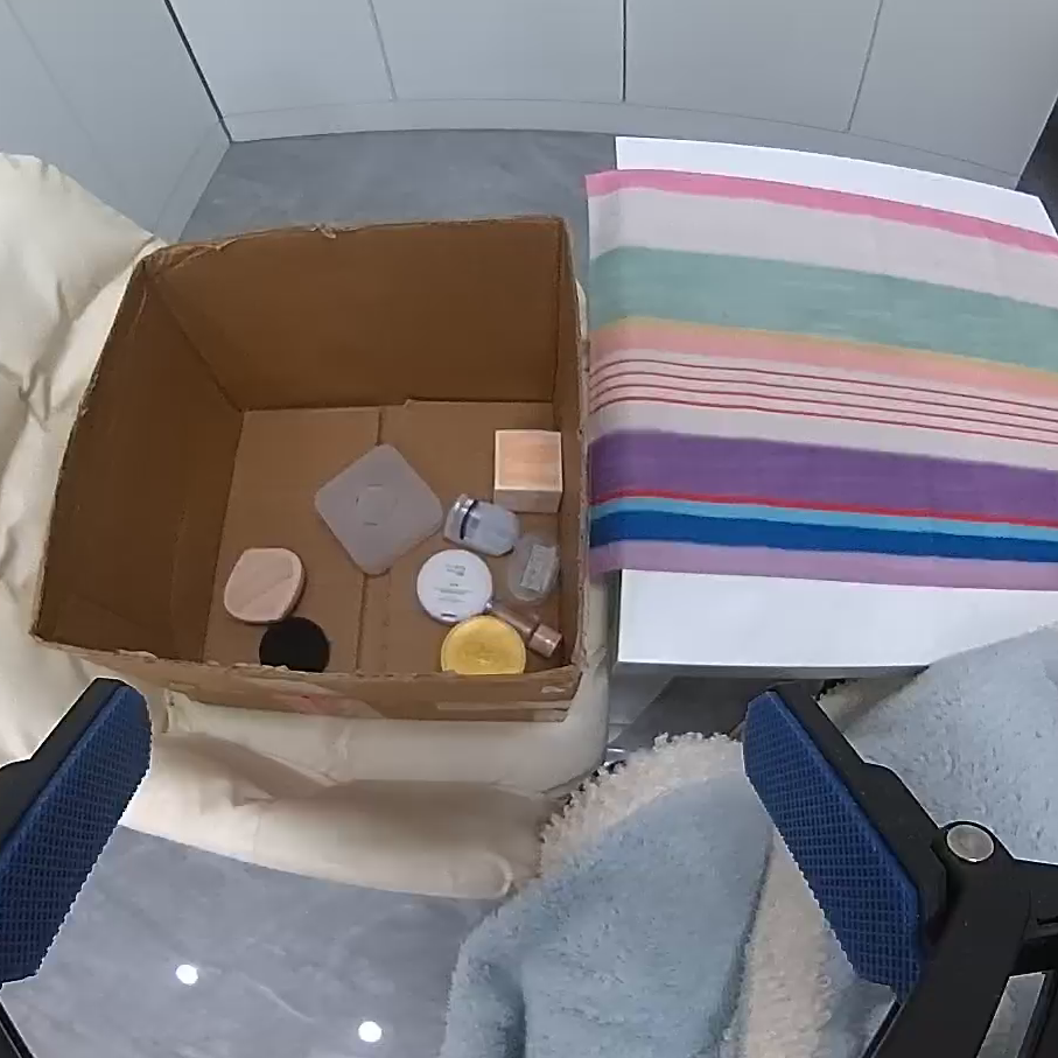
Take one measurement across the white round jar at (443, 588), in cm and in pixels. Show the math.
True size ~ 5.7 cm
Edge pixels: (417, 599), (489, 571)
Size in the image = sqrt((489 - 417)**2 + (599 - 571)**2) = 77 px
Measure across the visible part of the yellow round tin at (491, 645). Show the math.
True size ~ 5.5 cm
Edge pixels: (441, 645), (524, 645)
Size in the image = 524 - 441 = 83 px
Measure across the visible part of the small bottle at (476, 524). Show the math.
True size ~ 6.1 cm
Edge pixels: (447, 511), (519, 543)
Size in the image = sqrt((519 - 447)**2 + (543 - 511)**2) = 79 px
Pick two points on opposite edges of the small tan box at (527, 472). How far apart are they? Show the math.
True size ~ 6.3 cm
Edge pixels: (527, 429), (527, 512)
Size in the image = 512 - 429 = 83 px
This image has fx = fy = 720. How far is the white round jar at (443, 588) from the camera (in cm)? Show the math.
Distance from the camera = focal length * true size / size in the image = 720 * 5.7 / 77 = 53.3 cm
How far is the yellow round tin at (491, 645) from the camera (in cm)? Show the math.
Distance from the camera = focal length * true size / size in the image = 720 * 5.5 / 83 = 47.7 cm
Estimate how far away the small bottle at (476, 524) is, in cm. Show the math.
Distance from the camera = focal length * true size / size in the image = 720 * 6.1 / 79 = 55.6 cm
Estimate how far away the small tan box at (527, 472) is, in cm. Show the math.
Distance from the camera = focal length * true size / size in the image = 720 * 6.3 / 83 = 54.7 cm
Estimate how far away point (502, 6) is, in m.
1.102
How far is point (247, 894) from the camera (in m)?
0.839
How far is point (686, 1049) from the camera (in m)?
0.258
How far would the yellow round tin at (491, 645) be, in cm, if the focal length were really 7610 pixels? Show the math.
Distance from the camera = focal length * true size / size in the image = 7610 * 5.5 / 83 = 504.3 cm
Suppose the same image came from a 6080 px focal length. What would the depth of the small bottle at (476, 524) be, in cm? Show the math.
Distance from the camera = focal length * true size / size in the image = 6080 * 6.1 / 79 = 469.5 cm
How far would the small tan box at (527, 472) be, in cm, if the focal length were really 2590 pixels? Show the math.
Distance from the camera = focal length * true size / size in the image = 2590 * 6.3 / 83 = 196.6 cm
